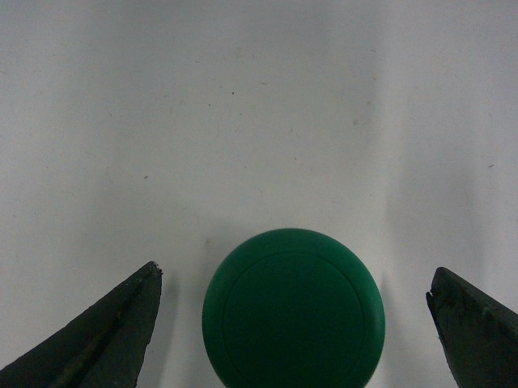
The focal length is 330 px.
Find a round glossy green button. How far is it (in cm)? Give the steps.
Position in the image: (294, 318)
Endpoints: (203, 308), (382, 308)
Size in pixels = 382 - 203 = 179 px
True size ≈ 4.3 cm
Distance from the camera = focal length × true size / size in pixels = 330 × 4.3 / 179 = 7.9 cm
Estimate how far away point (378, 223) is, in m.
0.149
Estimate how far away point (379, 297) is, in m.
0.078
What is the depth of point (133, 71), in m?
0.170
